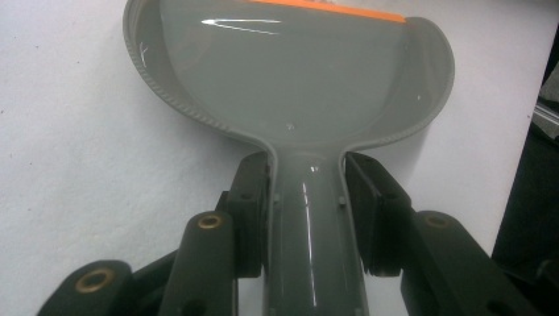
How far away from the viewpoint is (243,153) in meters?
0.15

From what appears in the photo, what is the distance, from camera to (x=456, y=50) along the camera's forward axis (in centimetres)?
22.0

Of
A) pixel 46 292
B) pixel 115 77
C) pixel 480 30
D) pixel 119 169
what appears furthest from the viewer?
pixel 480 30

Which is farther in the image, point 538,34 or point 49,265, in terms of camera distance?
point 538,34

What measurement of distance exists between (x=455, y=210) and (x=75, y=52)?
240mm

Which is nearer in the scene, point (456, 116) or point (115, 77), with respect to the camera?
point (115, 77)

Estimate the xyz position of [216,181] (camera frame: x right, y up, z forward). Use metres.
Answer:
(-0.032, -0.012, 0.147)

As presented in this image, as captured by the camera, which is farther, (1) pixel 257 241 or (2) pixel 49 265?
(2) pixel 49 265

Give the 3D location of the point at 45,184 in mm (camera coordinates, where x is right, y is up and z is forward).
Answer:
(-111, -13, 134)

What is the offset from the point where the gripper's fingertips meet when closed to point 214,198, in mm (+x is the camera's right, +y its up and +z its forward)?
(-42, -12, 29)

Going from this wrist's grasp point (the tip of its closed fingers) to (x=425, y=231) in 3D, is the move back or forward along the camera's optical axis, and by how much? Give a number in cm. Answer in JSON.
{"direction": "back", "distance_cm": 4.9}

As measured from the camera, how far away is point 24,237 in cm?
12.3

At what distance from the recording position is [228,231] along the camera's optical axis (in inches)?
2.56

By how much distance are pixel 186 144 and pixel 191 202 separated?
3.3cm

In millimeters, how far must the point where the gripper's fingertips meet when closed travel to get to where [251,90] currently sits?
65

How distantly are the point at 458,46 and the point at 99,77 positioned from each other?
0.25 meters

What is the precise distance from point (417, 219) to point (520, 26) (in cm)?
27.5

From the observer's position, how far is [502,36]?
9.21 inches

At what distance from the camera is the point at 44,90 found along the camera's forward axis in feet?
0.51

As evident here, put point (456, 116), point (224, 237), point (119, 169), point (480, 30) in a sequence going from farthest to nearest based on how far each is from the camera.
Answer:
point (480, 30) > point (456, 116) > point (119, 169) > point (224, 237)

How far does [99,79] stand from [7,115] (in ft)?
0.15

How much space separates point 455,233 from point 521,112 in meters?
0.19

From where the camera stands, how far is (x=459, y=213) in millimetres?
159

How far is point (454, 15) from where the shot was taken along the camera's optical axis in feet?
0.79

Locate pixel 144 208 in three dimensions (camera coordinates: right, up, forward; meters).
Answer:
(-0.064, -0.024, 0.136)

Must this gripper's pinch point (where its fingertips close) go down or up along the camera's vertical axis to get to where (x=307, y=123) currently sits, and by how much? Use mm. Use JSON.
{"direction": "up", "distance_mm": 25}

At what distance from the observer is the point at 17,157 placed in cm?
13.7
